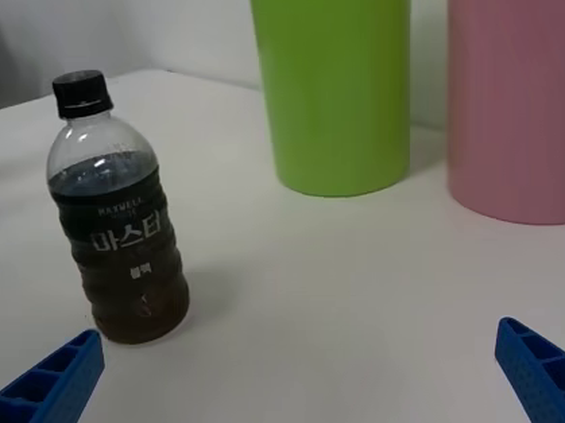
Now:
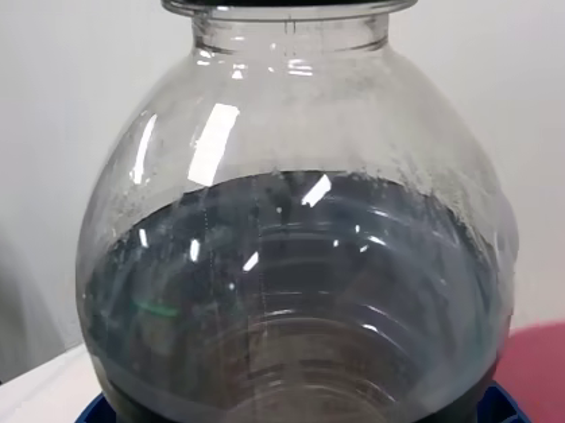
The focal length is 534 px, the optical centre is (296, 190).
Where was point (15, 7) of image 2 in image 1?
out of view
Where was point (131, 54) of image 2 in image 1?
out of view
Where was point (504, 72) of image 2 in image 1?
out of view
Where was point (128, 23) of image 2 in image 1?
out of view
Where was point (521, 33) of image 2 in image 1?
out of view
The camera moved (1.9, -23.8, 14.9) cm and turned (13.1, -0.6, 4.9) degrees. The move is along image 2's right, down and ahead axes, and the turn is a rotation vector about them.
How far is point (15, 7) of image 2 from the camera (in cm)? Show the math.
In image 1: out of view, so can't triangulate
Estimated depth ≈ 82.6 cm
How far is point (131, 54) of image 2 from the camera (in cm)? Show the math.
In image 1: out of view, so can't triangulate
Estimated depth ≈ 67.3 cm
